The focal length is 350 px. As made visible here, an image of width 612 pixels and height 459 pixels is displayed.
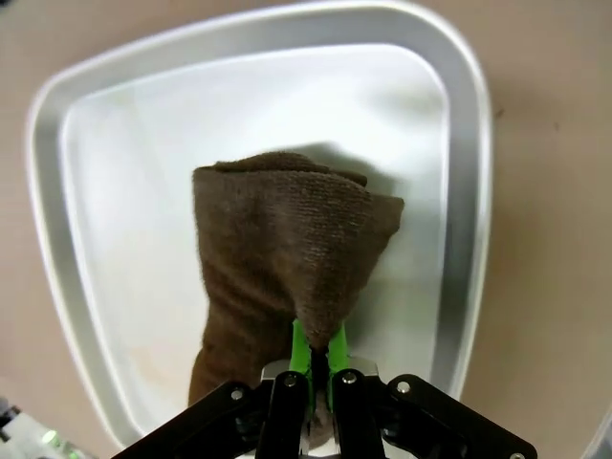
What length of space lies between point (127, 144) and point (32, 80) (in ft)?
0.480

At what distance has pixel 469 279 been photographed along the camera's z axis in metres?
0.154

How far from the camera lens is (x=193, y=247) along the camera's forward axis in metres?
0.210

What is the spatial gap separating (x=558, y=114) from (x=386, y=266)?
0.124 metres

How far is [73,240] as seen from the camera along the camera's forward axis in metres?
0.237

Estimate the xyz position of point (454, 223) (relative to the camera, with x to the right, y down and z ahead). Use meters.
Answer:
(0.073, -0.007, 0.161)

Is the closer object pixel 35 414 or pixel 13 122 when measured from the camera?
pixel 13 122

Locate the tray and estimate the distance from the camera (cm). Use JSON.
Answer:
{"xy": [459, 191], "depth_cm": 15.5}

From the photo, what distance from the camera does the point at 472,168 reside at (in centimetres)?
14.4

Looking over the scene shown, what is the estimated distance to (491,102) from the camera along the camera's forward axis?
14.6cm

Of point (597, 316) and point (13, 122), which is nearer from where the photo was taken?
point (597, 316)

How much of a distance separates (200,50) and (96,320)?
0.233m

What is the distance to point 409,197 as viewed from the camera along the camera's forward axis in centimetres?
16.7

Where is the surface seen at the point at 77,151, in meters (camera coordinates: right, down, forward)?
(-0.169, -0.064, 0.215)

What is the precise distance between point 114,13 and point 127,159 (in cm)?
10.7

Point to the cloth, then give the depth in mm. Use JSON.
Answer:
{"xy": [276, 267], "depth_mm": 130}

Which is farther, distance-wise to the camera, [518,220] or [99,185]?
[99,185]

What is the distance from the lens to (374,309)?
0.619 ft

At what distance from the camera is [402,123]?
158mm
